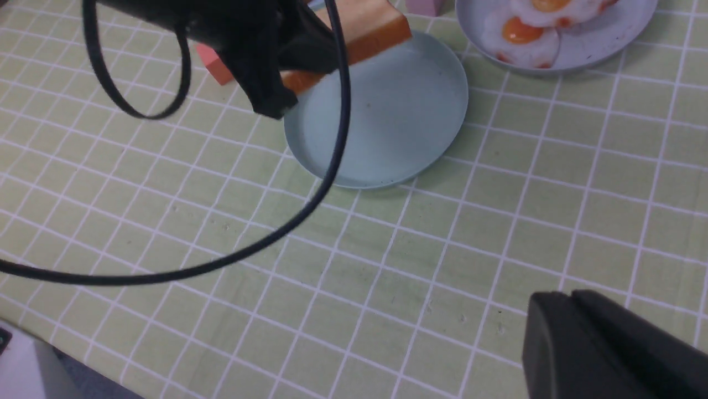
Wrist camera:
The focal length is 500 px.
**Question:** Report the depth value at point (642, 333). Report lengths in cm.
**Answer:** 9.1 cm.

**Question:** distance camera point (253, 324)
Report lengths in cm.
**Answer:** The depth is 45.3 cm.

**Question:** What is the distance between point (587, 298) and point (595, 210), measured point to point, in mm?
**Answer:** 344 mm or so.

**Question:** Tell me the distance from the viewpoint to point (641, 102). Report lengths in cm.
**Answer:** Roughly 43.9 cm.

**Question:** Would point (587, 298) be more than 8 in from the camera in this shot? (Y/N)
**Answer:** N

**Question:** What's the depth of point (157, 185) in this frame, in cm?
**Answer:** It's 54.8 cm away.

